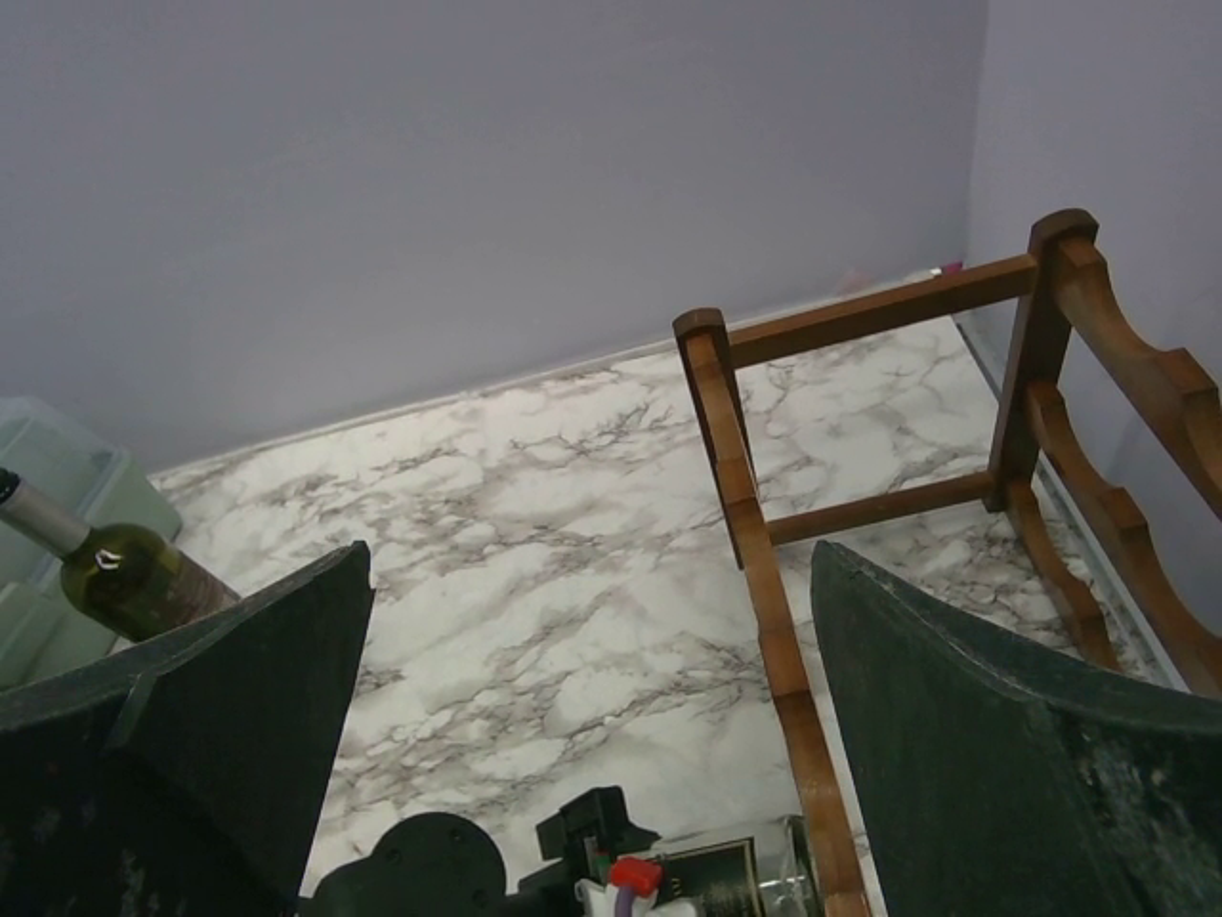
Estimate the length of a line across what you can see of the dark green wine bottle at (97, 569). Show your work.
True size ≈ 6.8 cm
Endpoints: (76, 606), (125, 524)
Apparent size = √((125 − 76)² + (606 − 524)²) = 96 px
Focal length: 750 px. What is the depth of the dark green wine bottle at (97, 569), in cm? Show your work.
Distance = focal length × true size ÷ apparent size = 750 × 6.8 ÷ 96 = 53.1 cm
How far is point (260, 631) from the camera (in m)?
0.104
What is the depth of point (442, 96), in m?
0.621
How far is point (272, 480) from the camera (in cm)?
85.5
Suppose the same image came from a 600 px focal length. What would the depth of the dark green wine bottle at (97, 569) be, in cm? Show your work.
Distance = focal length × true size ÷ apparent size = 600 × 6.8 ÷ 96 = 42.5 cm
